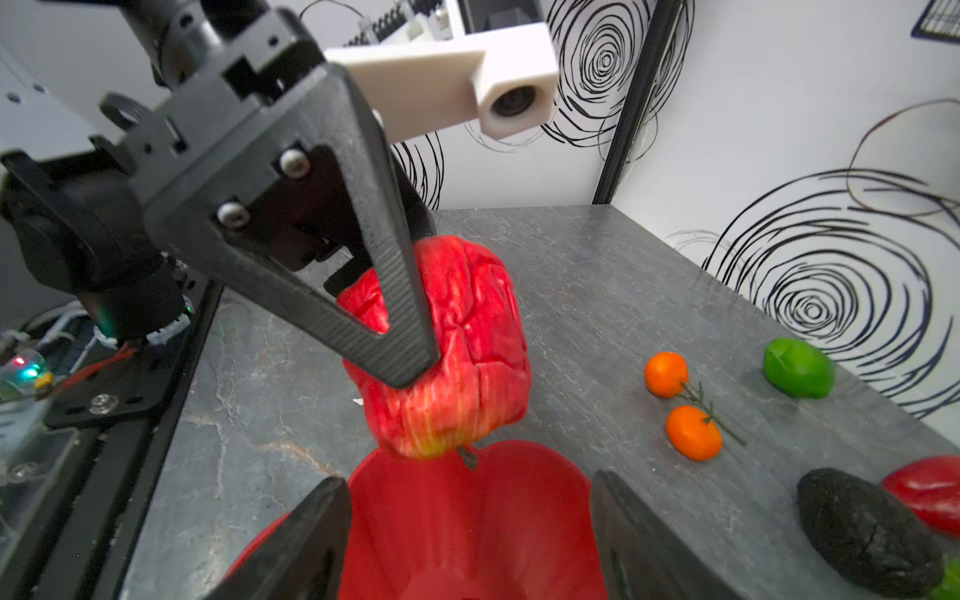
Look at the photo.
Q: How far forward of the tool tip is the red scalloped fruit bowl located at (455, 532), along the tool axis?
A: 7.0 centimetres
